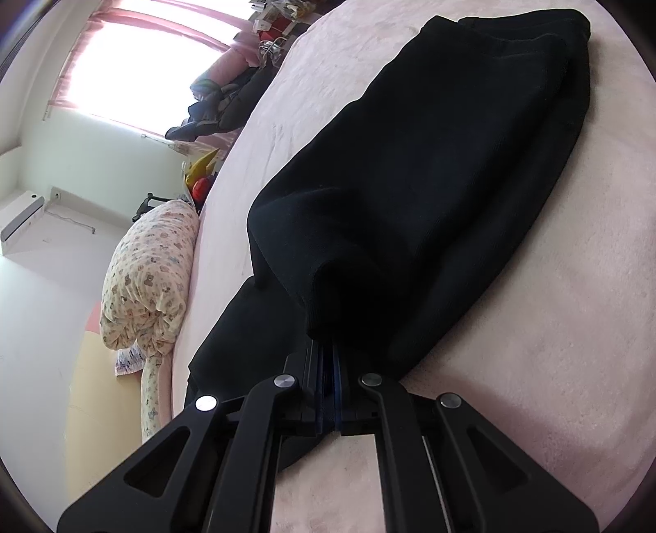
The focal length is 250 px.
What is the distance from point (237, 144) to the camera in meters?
0.925

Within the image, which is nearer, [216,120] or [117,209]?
[216,120]

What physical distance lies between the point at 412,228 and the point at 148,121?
8.588 feet

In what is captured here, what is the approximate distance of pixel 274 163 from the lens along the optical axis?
1.331ft

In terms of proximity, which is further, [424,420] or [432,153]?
[432,153]

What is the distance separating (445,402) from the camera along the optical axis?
2.52 inches

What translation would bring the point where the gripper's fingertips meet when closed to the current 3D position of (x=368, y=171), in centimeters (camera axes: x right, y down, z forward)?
(2.6, -9.9, 2.7)

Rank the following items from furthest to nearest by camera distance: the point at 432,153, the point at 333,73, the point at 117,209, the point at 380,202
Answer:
the point at 117,209, the point at 333,73, the point at 380,202, the point at 432,153

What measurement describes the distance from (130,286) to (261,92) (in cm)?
128.6

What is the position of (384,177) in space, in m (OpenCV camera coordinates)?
(0.035, -0.055, 0.146)

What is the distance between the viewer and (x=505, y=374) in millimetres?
69

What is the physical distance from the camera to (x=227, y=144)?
2.007 m

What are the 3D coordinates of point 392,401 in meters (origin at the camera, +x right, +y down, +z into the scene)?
(0.019, 0.039, 0.065)

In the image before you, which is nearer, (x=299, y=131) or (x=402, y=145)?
(x=402, y=145)

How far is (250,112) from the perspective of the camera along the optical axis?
1297mm

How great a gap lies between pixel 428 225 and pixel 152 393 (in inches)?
39.77

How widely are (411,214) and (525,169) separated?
0.063m

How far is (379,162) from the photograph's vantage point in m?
0.152

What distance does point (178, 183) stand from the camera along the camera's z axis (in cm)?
208.3

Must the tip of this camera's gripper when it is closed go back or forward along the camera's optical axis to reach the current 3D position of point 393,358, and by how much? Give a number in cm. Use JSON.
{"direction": "back", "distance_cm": 2.1}

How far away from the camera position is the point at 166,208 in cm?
101.9

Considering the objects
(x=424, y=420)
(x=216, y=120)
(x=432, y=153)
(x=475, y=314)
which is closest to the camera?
(x=424, y=420)

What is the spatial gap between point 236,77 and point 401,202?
1.737 meters

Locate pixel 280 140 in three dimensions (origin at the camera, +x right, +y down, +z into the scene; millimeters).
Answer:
(-87, -235, 423)

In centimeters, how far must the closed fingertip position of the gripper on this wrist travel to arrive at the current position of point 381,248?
5.3

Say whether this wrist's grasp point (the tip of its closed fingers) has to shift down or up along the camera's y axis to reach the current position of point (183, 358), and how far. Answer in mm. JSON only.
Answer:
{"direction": "down", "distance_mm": 239}

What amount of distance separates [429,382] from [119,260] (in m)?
1.068
